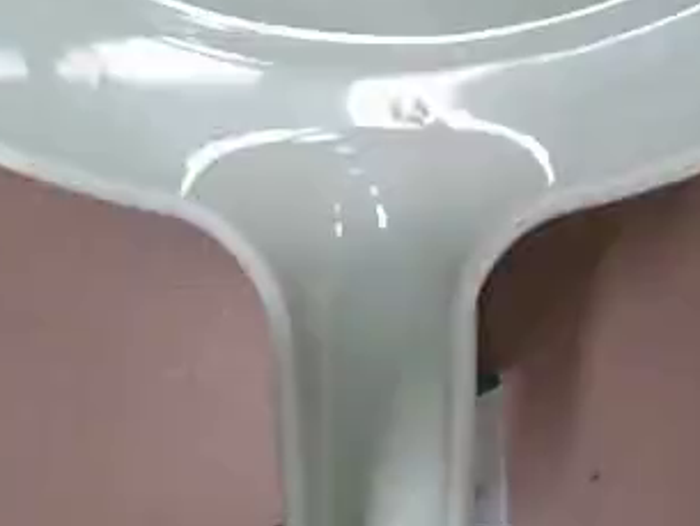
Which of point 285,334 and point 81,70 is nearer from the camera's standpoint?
point 285,334

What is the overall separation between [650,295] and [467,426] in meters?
0.08

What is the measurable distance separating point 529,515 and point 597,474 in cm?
2.1

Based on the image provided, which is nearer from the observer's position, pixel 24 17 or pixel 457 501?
pixel 457 501

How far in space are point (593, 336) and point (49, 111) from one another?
12.0 centimetres

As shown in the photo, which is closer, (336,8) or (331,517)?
(331,517)

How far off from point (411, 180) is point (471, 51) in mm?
34

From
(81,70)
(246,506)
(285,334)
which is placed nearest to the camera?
(285,334)

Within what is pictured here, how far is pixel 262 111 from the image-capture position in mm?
160

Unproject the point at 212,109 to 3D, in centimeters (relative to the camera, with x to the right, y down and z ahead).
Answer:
(-2.3, -2.7, 15.8)

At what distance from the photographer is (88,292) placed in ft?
0.69

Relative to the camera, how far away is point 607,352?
0.20m

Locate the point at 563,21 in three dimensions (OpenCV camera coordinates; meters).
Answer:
(0.039, -0.044, 0.161)

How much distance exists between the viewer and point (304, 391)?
0.13 meters

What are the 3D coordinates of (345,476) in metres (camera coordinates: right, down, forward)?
(0.000, 0.032, 0.135)

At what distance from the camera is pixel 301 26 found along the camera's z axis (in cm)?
17.0

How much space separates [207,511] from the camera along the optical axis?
22.8 centimetres

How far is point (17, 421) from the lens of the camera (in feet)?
0.74

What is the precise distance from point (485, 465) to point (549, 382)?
1.07 inches

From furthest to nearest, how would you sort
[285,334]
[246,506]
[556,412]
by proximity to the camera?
[246,506] → [556,412] → [285,334]

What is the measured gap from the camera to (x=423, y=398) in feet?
0.44

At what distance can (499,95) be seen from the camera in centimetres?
15.6
